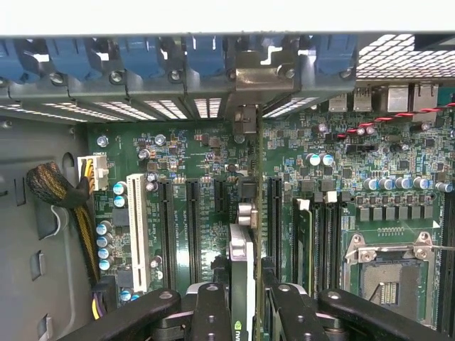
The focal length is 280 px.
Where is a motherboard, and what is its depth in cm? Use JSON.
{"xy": [352, 187], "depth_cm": 22.0}
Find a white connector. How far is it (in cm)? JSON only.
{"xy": [135, 180], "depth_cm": 19.8}
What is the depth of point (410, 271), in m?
0.23
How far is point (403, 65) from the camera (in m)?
0.14
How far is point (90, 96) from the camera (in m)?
0.10
